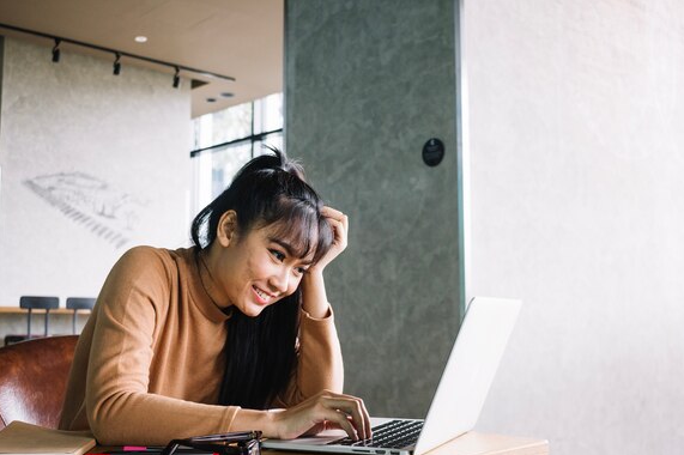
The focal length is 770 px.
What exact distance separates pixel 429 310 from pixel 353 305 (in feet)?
1.08

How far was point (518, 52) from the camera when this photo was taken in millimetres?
2678

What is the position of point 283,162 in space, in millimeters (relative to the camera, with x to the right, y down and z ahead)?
(-121, -135, 1598)

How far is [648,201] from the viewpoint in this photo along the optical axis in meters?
3.27

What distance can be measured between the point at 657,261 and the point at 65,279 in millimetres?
5401

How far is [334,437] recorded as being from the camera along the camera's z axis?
4.04ft

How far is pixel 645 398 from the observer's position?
3.13 metres

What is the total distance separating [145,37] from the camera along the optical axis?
673 cm

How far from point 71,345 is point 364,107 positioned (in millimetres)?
1382

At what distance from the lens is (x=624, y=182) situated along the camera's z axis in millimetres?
3135

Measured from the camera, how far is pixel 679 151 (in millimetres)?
3512

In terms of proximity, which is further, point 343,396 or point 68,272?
point 68,272

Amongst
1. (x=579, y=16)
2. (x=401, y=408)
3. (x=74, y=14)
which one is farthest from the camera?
(x=74, y=14)

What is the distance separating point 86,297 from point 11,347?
532cm

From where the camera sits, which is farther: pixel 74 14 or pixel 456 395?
pixel 74 14

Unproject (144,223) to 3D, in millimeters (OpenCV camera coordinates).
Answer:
(-1949, -41, 7621)

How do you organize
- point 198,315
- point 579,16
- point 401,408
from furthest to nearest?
point 579,16
point 401,408
point 198,315

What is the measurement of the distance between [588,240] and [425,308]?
2.68 feet

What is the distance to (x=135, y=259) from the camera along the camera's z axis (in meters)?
1.41

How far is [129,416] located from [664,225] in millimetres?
2772

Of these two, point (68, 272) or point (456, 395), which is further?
point (68, 272)

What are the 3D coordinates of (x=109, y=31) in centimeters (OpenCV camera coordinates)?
(-198, -166, 657)

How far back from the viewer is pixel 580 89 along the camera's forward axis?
9.65 ft
